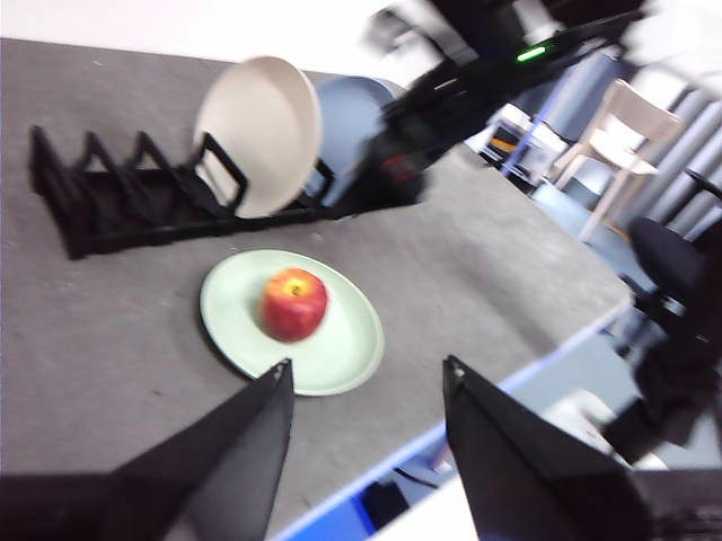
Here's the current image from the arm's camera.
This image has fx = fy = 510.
grip width for the apple at column 295, row 301 (cm) = 6.4
depth at the green plate at column 342, row 354 (cm) = 56.7
viewer distance to the apple at column 295, row 301 (cm) = 50.9
